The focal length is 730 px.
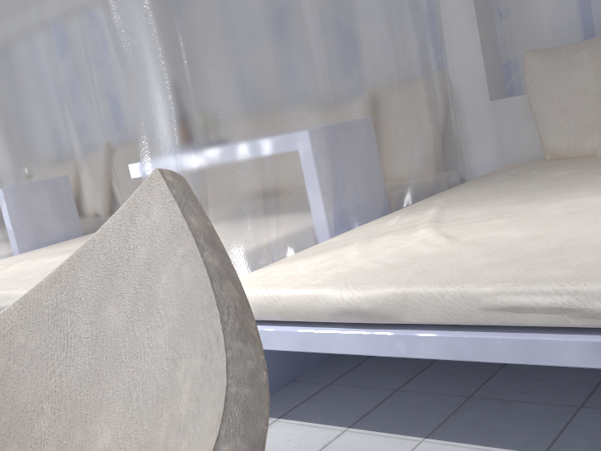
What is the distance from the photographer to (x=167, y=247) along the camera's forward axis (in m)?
0.97

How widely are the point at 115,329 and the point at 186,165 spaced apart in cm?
110

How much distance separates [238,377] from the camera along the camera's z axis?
2.35 feet

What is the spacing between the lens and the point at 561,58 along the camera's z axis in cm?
314

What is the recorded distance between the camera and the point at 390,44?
3004mm

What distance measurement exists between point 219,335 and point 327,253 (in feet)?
4.33

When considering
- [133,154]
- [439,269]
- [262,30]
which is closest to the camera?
[439,269]

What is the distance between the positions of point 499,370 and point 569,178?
89 cm

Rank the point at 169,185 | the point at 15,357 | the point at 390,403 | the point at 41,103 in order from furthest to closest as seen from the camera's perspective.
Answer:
the point at 41,103
the point at 390,403
the point at 15,357
the point at 169,185

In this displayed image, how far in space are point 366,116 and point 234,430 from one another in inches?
88.7

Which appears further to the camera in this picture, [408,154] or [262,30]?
[408,154]

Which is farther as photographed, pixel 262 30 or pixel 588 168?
pixel 588 168

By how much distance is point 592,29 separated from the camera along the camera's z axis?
327 cm

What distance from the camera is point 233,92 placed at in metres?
2.26

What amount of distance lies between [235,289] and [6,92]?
3644mm

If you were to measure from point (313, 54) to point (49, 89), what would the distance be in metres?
2.30

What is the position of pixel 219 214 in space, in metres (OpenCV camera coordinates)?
(-0.24, -0.03, 2.22)

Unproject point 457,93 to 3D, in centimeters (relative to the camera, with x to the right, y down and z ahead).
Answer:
(77, -64, 355)

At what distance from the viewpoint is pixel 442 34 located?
3279 millimetres

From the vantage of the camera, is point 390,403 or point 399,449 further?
point 390,403

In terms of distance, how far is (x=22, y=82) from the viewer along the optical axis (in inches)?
163

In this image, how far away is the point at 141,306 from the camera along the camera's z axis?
98 centimetres

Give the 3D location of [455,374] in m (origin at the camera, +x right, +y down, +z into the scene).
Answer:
(0.44, 0.42, 2.06)
